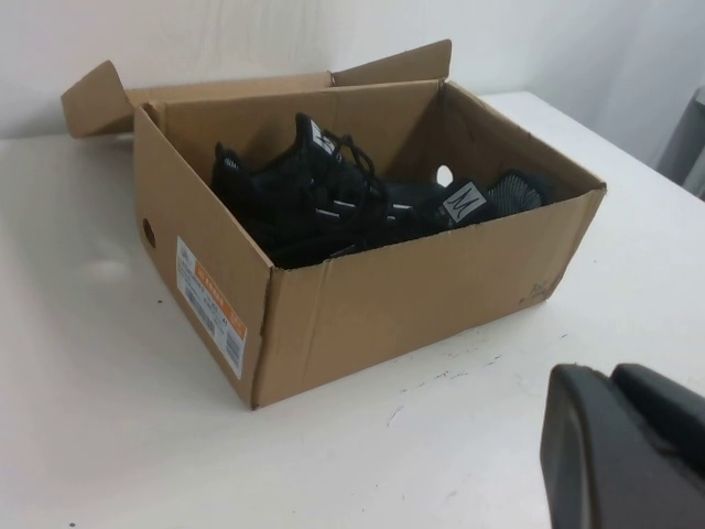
What distance separates point x=529, y=88 from point x=79, y=328?
Options: 31.7in | 65.2in
31.7in
How far back from the lens is point x=459, y=254?
Options: 18.8in | 29.6in
18.8in
Which one is more distant from the lens: point x=529, y=88 or point x=258, y=402?
Options: point x=258, y=402 | point x=529, y=88
point x=529, y=88
I want to know how far point x=258, y=402 is from point x=294, y=55.
Options: 11.7in | 18.9in
18.9in
Along the viewing direction, how far away is point x=141, y=320?
Options: 31.8in | 12.6in | 20.0in | 8.0in
20.0in
Using depth, how far is point x=459, y=254 from point x=306, y=230?
Options: 5.3in | 9.9in | 2.8in
5.3in
